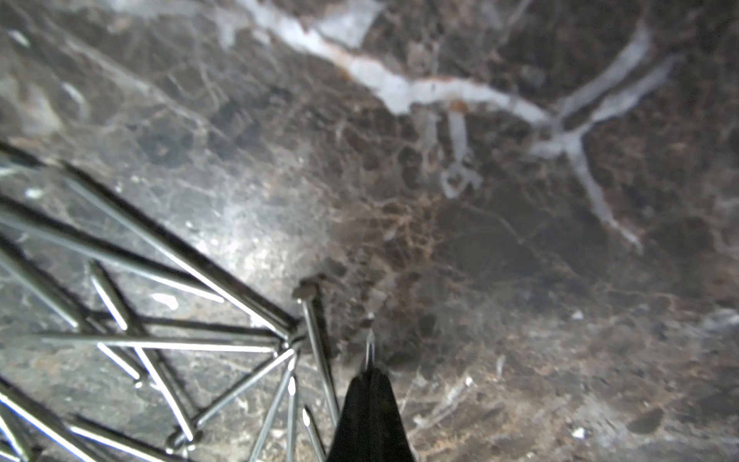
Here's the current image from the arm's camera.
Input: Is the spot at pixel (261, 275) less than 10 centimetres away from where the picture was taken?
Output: Yes.
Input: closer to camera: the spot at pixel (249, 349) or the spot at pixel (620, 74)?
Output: The spot at pixel (620, 74).
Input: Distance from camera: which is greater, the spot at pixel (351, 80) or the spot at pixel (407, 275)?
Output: The spot at pixel (407, 275).
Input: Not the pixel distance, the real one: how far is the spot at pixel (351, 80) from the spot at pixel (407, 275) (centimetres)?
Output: ~5.3 centimetres.
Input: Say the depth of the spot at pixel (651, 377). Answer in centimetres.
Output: ~10.5 centimetres.
